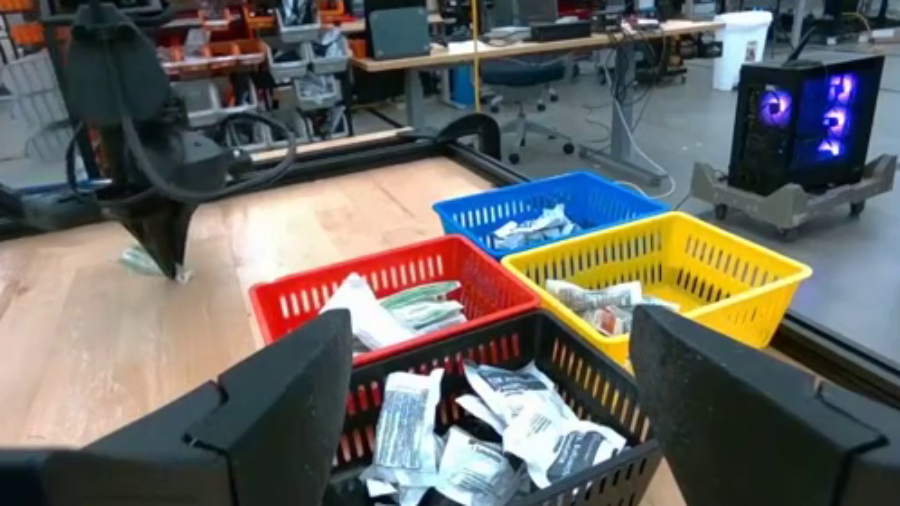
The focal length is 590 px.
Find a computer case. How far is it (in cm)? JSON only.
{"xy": [805, 109], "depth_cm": 216.3}
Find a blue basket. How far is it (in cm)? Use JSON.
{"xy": [600, 205], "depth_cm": 50.3}
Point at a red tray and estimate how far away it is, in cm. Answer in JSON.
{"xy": [443, 259], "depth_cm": 42.1}
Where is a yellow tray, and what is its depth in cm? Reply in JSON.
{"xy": [729, 281], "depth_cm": 38.8}
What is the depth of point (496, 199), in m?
0.50
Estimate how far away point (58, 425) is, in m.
0.35
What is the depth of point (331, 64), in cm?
228.2
